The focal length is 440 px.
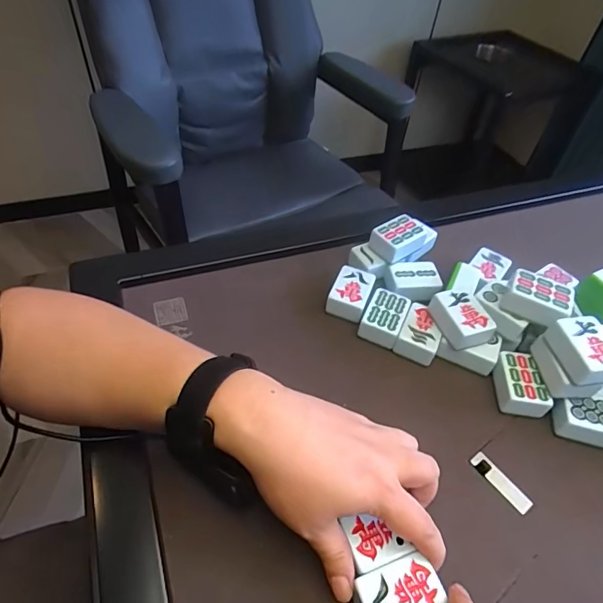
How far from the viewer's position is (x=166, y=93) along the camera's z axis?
89.5 cm

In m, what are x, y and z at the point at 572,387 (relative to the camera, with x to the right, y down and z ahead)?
(0.223, 0.071, 0.358)

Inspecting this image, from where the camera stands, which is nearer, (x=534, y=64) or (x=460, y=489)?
(x=460, y=489)

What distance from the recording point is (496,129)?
1.446 metres

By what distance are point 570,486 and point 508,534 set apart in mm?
69

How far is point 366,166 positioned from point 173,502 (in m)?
1.706

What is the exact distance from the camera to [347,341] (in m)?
0.438

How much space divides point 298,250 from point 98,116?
2.126ft

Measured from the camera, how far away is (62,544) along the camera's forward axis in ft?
1.445

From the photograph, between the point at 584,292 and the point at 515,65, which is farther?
the point at 515,65

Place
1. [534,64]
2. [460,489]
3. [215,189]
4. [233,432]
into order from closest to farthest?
1. [233,432]
2. [460,489]
3. [215,189]
4. [534,64]

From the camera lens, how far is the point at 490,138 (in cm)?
147.4

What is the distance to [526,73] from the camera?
161.2cm

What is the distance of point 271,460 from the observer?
0.254 metres

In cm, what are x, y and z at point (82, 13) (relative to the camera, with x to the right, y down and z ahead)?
(-40.3, -52.9, 80.1)

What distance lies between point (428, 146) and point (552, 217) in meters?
1.249

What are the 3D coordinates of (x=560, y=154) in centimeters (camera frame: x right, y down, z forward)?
(95.7, -54.6, 161.3)

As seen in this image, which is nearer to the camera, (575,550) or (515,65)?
(575,550)

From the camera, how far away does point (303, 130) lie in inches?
45.15

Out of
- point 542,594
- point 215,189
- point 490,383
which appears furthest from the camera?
point 215,189

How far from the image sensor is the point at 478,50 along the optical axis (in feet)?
5.101

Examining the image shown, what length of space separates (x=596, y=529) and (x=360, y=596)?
19.2 centimetres

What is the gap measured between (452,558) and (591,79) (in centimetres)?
161.4
